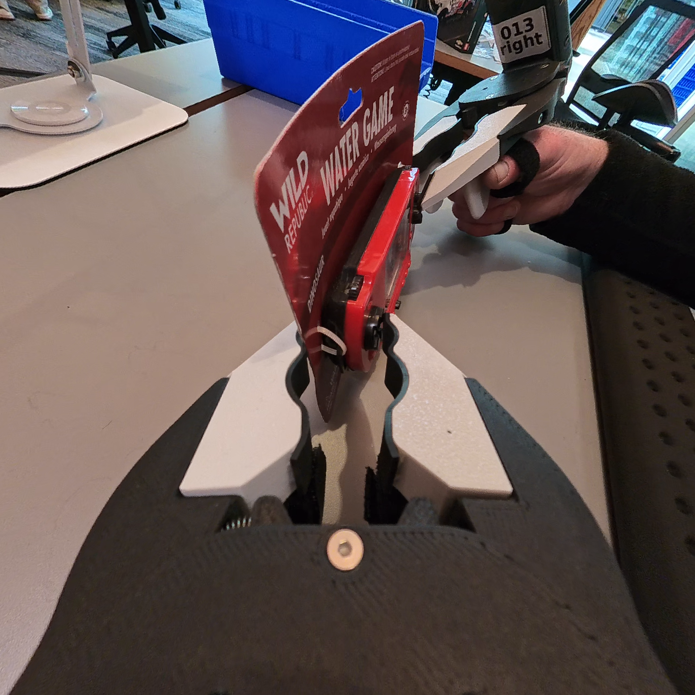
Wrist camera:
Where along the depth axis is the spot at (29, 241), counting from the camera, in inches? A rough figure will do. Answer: About 9 in.
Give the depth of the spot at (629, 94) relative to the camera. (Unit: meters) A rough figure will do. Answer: About 0.43 m.
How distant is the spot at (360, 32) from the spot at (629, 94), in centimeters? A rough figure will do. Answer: About 41 cm.
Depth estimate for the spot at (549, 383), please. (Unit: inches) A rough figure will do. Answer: About 9 in.
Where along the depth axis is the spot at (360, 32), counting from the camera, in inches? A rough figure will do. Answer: About 14 in.
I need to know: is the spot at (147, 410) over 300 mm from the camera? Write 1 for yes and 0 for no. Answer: 0
